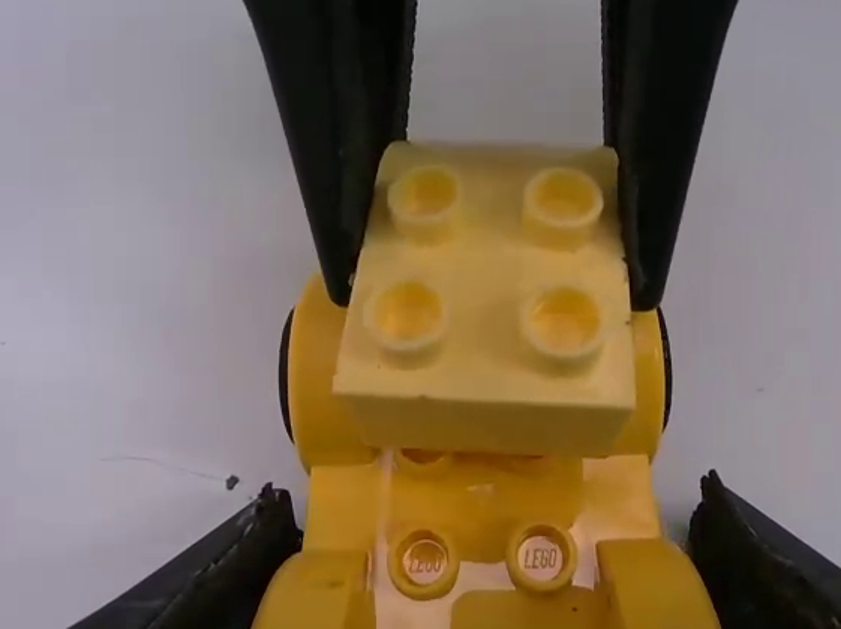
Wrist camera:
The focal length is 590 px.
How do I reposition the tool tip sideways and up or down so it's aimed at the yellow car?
Left by 0.000 m, then up by 0.009 m
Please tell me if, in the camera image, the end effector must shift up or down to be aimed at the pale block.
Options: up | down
up
